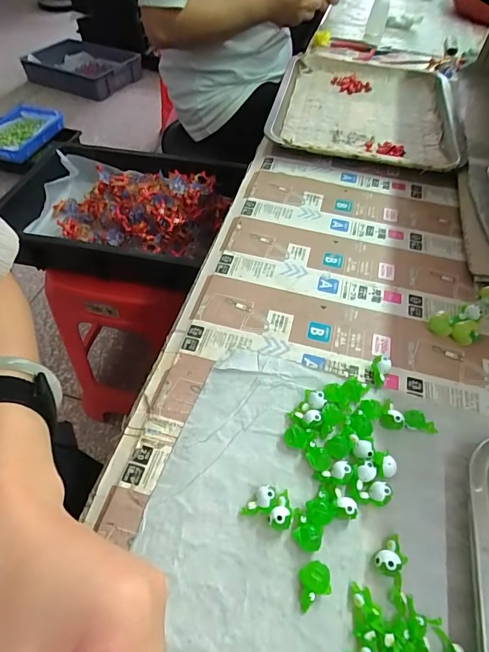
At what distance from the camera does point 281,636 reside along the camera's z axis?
224 mm

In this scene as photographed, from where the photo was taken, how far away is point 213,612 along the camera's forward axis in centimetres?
22.9

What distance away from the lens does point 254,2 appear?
0.765 m

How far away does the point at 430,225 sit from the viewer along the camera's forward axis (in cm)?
45.0

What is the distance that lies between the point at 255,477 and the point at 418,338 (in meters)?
0.193

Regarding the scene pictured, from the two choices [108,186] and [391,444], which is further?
[108,186]

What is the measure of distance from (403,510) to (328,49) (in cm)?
78.2

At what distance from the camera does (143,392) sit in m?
0.323

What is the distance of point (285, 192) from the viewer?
1.563 ft

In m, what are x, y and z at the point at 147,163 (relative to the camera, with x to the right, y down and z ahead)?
(-0.212, -0.356, 0.864)

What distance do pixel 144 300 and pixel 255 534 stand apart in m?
0.539

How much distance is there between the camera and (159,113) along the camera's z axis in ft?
7.562

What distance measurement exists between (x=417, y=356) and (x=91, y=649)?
306mm

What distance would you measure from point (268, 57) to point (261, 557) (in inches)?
41.42

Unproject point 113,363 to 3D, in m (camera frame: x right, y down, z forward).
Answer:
(-0.423, 0.120, 1.282)

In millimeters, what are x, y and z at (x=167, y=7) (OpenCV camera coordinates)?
(-147, -607, 755)

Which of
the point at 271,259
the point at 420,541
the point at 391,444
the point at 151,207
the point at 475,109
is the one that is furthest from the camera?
the point at 151,207

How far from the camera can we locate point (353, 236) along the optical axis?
436 millimetres

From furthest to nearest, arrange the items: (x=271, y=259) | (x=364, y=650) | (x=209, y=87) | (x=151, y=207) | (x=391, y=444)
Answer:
(x=209, y=87) > (x=151, y=207) > (x=271, y=259) > (x=391, y=444) > (x=364, y=650)

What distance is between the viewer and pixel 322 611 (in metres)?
0.232

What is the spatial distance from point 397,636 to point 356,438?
0.112m

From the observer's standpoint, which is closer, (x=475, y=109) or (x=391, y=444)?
(x=391, y=444)

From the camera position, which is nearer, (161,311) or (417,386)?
(417,386)
